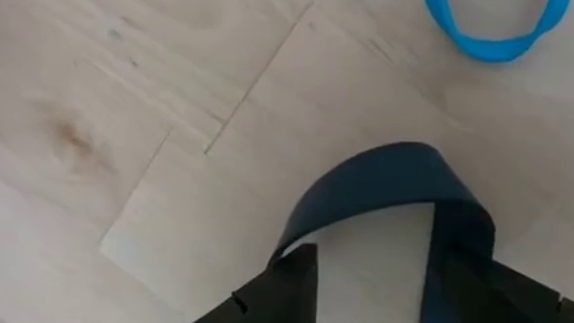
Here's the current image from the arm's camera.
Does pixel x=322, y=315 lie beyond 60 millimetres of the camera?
Yes.
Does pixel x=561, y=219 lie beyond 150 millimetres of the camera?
No.
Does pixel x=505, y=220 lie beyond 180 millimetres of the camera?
No.
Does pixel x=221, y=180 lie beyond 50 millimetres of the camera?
Yes.
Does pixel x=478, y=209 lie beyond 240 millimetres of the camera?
No.
